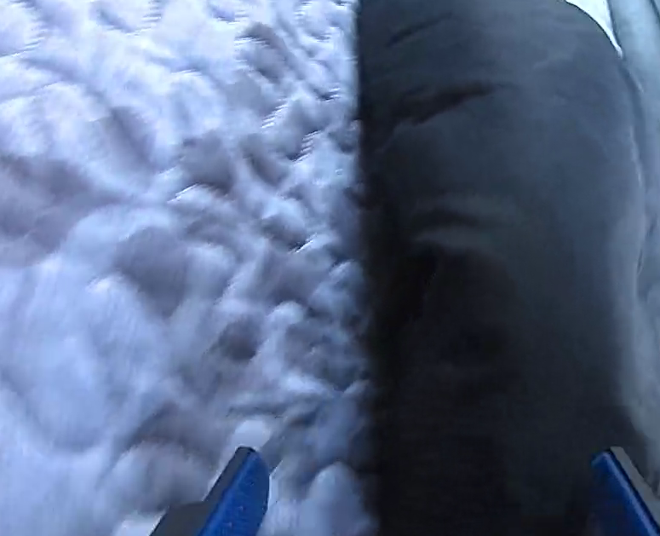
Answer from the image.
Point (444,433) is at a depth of 13 centimeters.
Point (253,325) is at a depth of 12 centimeters.
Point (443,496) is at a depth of 12 centimeters.
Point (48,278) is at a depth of 9 centimeters.
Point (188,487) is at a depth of 10 centimeters.
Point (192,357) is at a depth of 10 centimeters.
